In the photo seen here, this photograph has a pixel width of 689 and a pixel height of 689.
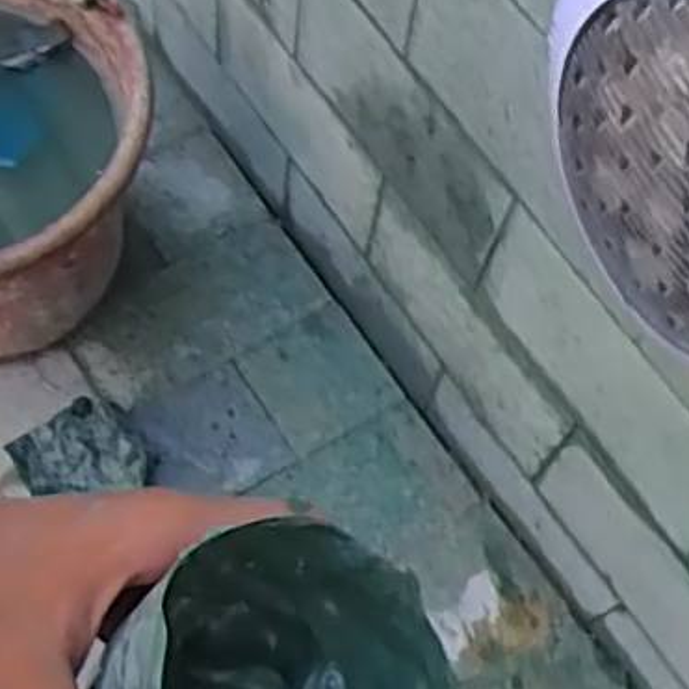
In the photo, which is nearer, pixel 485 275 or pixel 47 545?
pixel 47 545

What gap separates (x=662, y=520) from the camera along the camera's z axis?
1.944ft

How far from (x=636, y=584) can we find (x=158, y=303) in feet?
1.37

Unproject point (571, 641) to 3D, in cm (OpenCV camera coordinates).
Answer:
(16.2, 21.2, 74.4)

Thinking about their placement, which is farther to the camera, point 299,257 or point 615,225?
point 299,257

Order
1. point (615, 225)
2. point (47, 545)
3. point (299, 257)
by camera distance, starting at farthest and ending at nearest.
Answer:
1. point (299, 257)
2. point (615, 225)
3. point (47, 545)

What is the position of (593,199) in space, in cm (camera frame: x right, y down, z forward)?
(9.5, -5.5, 41.6)

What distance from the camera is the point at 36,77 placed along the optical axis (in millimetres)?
774

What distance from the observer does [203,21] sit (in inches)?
32.62

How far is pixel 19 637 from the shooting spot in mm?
252

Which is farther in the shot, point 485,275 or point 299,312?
point 299,312

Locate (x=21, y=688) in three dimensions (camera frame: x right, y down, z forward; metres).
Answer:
(-0.078, 0.083, 0.246)

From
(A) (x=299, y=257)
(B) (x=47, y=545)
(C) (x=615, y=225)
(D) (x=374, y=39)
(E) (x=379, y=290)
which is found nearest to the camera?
(B) (x=47, y=545)

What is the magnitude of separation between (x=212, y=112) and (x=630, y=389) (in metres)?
0.51

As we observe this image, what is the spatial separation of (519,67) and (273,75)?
0.956 feet

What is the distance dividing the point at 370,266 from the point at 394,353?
0.277 feet

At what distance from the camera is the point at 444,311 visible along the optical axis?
27.74 inches

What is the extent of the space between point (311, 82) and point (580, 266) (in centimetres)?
26.2

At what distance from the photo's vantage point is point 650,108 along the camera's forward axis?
370 millimetres

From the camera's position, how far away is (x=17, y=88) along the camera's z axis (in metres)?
0.77

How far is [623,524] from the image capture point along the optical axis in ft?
2.10

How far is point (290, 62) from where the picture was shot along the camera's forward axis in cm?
73.2

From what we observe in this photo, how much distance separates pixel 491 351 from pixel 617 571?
6.42 inches
